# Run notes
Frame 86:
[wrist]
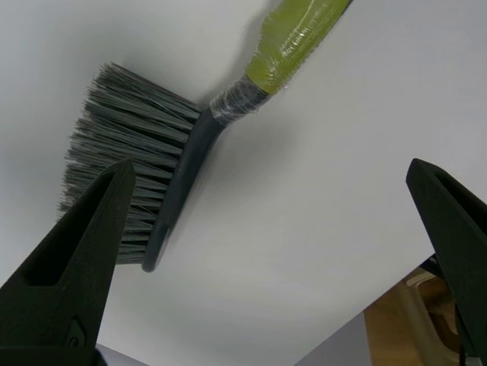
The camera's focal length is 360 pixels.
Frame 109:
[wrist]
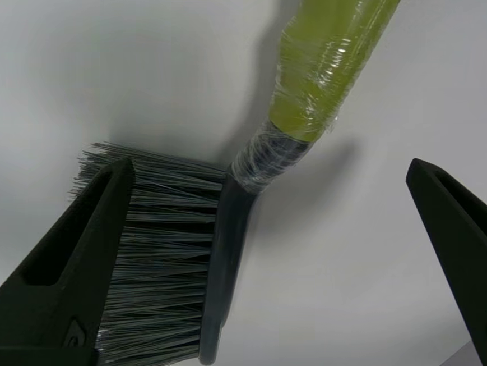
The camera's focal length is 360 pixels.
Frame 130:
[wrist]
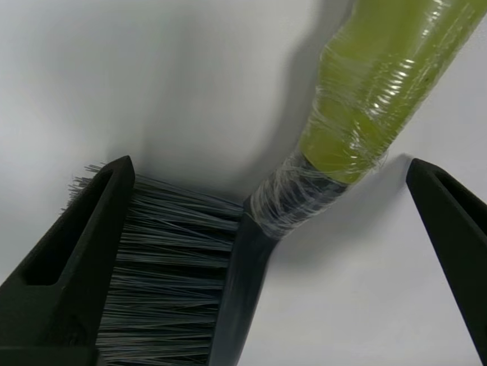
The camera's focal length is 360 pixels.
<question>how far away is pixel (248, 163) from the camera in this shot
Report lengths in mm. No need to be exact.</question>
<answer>138</answer>
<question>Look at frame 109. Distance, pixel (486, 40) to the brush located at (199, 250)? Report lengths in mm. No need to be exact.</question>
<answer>133</answer>
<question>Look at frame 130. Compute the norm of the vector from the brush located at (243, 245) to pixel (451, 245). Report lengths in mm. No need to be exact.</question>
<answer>60</answer>
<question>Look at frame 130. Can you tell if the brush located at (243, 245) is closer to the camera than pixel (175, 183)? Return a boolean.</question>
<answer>true</answer>
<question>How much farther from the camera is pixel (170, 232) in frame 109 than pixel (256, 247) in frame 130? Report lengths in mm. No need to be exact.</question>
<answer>31</answer>
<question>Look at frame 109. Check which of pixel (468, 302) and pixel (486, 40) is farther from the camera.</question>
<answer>pixel (486, 40)</answer>
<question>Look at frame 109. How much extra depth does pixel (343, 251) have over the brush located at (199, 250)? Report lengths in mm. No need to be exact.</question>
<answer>47</answer>
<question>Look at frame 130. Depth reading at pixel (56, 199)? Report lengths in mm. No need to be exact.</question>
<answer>163</answer>
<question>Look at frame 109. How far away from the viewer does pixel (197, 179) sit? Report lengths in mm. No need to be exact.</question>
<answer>145</answer>
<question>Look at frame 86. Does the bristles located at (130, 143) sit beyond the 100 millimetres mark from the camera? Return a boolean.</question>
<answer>true</answer>
